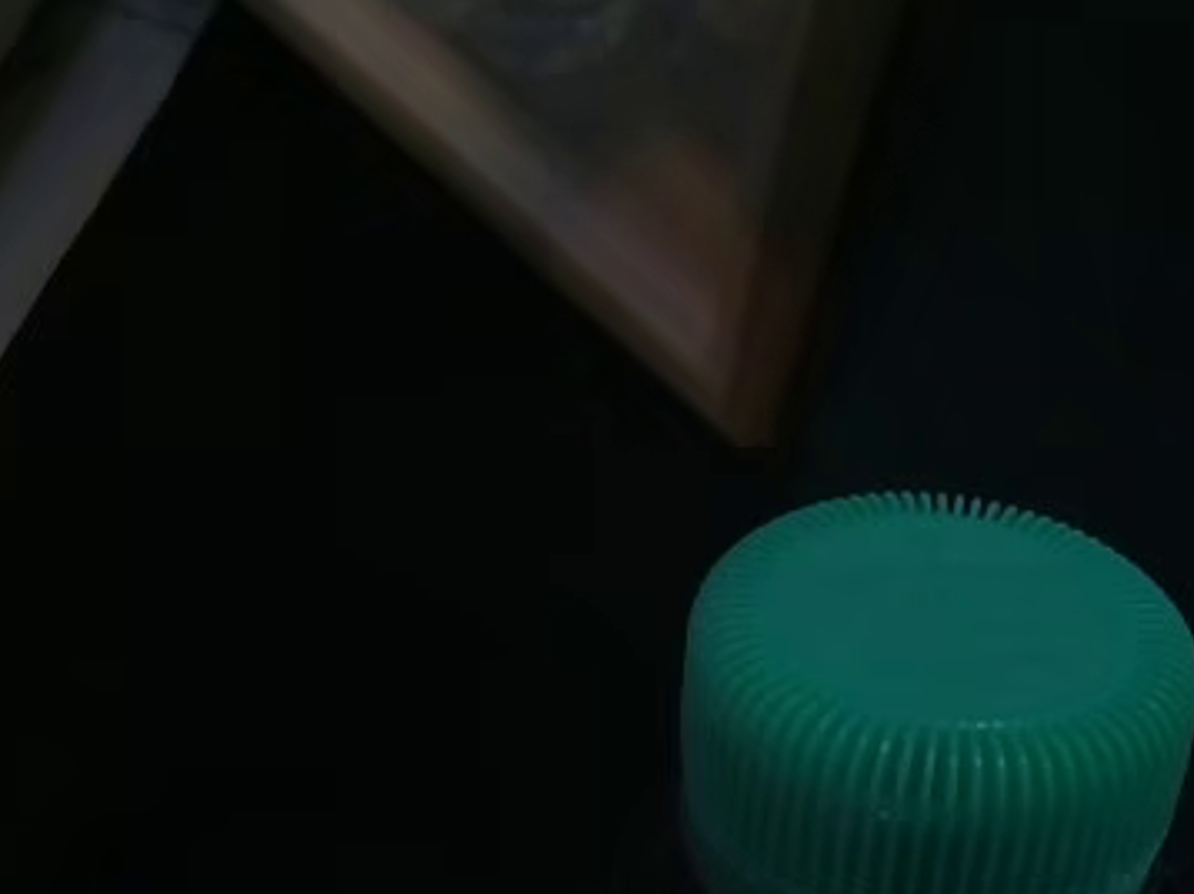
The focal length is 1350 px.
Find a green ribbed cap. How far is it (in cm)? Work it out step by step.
Pixel: (938, 688)
Opposite edges: (684, 710), (1178, 786)
Size in pixels = sqrt((1178 - 684)^2 + (786 - 710)^2) = 500 px
Real size: about 2.6 cm
Depth = focal length * real size / size in pixels = 1350 * 2.6 / 500 = 7.0 cm
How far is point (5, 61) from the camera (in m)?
0.790
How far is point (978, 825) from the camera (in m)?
0.065
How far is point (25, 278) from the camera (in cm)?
76.0
